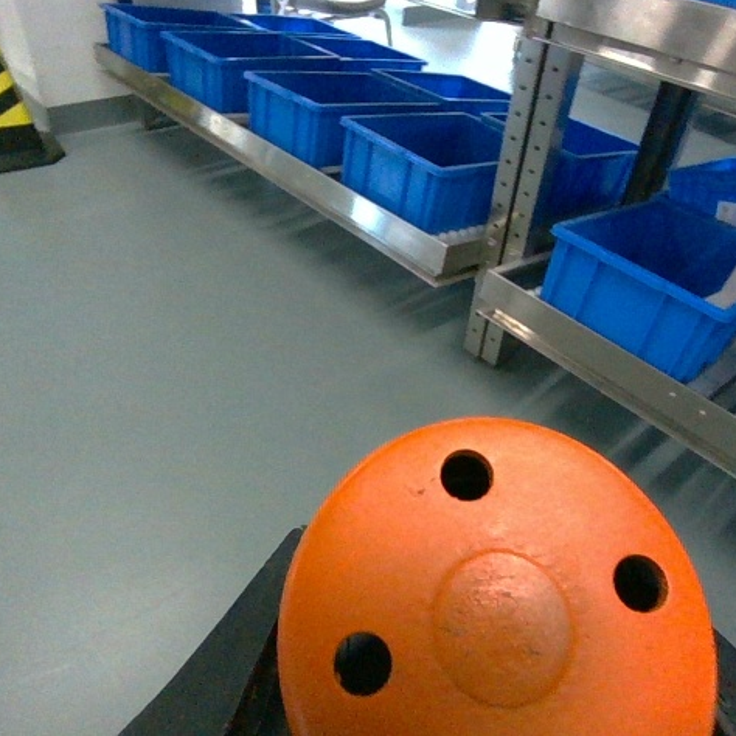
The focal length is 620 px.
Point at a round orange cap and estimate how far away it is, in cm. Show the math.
Pixel: (497, 604)
Edges: (288, 576), (696, 576)
Size in the image = 696 - 288 = 408 px
True size ~ 4.6 cm
Depth = focal length * true size / size in the image = 620 * 4.6 / 408 = 7.0 cm
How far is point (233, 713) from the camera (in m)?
0.07
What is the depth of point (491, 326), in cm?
157.9
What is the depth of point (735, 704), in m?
0.07
